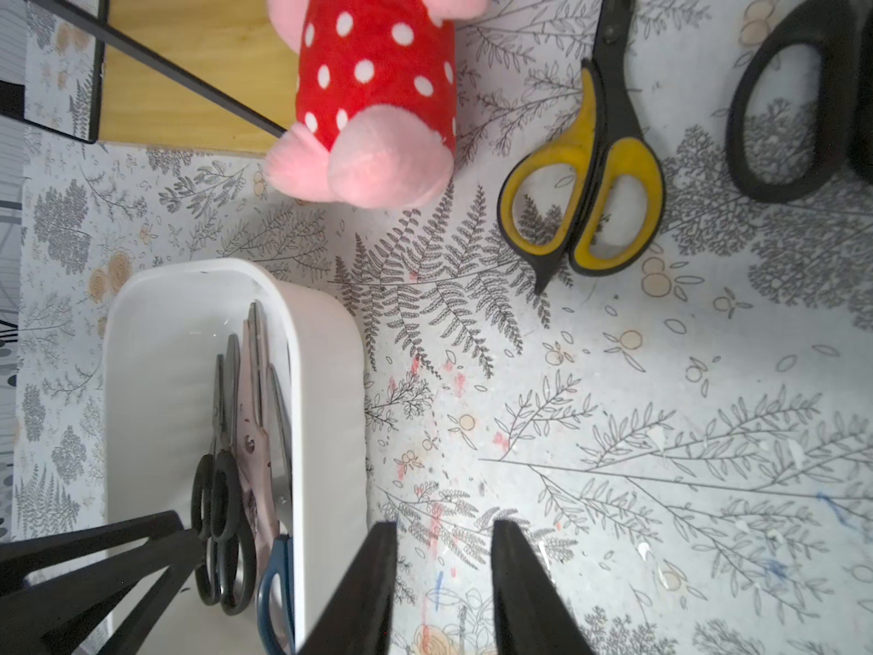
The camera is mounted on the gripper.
- To get the tool pointing straight at the scissors at [857, 78], which way do I go and by how much? Report lengths in cm. Roughly is fine.
- Right by 14 centimetres; up by 10 centimetres
- Along the gripper's pointing direction, how far is the fingertip plane from the scissors at [857, 78]? Report lengths in cm. Roughly is fine.
- Roughly 9 centimetres
